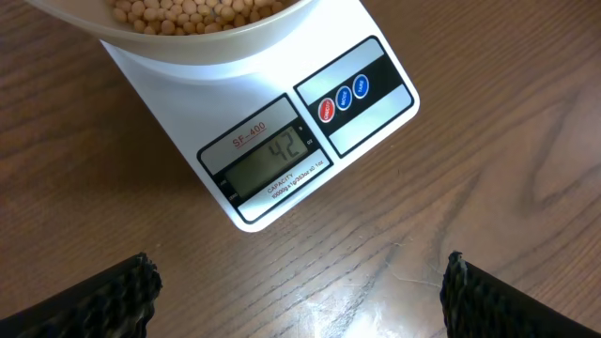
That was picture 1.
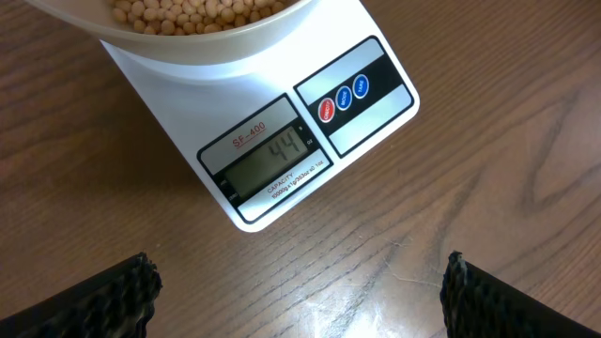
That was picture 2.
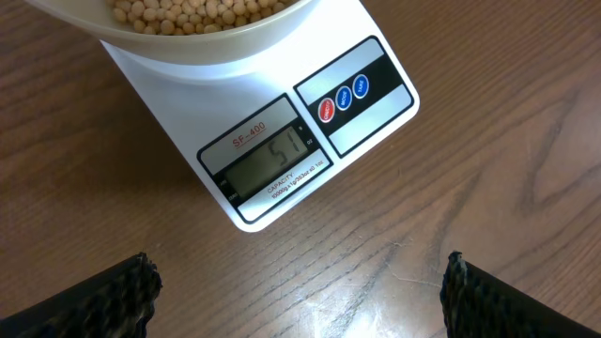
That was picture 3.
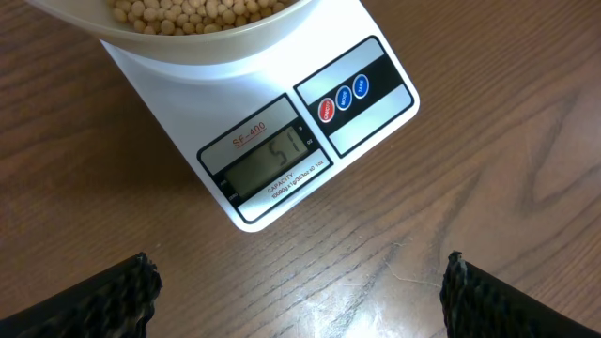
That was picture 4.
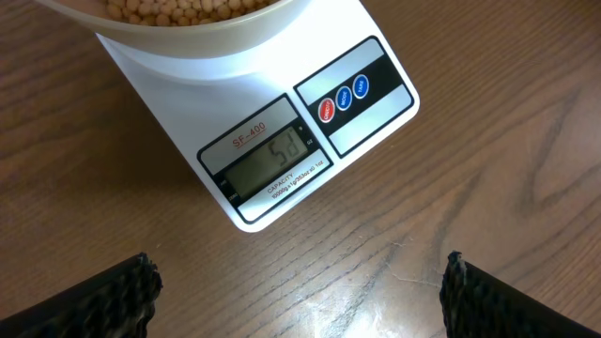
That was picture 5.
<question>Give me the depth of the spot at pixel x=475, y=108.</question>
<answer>roughly 236 mm</answer>
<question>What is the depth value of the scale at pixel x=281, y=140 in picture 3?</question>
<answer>roughly 194 mm</answer>
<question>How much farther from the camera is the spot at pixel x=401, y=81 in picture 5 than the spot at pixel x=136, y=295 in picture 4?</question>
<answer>123 mm</answer>
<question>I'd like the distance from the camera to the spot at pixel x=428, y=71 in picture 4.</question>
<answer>roughly 233 mm</answer>
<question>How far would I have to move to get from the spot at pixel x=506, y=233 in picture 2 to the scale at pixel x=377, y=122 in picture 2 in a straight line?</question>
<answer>roughly 135 mm</answer>
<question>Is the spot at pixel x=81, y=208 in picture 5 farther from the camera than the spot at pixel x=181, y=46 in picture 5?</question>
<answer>yes</answer>
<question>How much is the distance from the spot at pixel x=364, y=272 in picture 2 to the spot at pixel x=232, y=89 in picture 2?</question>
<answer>roughly 150 mm</answer>
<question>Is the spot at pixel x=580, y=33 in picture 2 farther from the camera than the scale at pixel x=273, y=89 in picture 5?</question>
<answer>yes</answer>
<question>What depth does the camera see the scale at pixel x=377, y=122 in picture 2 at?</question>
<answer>roughly 210 mm</answer>
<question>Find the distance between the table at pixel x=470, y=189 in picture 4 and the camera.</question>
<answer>roughly 230 mm</answer>
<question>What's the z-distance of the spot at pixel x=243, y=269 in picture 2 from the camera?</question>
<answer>roughly 200 mm</answer>
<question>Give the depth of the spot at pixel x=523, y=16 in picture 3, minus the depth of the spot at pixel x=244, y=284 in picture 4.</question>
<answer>51 mm</answer>
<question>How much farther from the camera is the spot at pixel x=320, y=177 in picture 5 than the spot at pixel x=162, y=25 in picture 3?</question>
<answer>43 mm</answer>
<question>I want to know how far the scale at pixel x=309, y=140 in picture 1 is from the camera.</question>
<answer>roughly 199 mm</answer>
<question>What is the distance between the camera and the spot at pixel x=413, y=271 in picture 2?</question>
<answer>roughly 218 mm</answer>
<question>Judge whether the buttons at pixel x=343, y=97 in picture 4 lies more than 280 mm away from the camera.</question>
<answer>no</answer>
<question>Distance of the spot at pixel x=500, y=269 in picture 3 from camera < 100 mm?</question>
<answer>no</answer>
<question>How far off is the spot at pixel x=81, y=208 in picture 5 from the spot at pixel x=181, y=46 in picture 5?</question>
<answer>roughly 140 mm</answer>
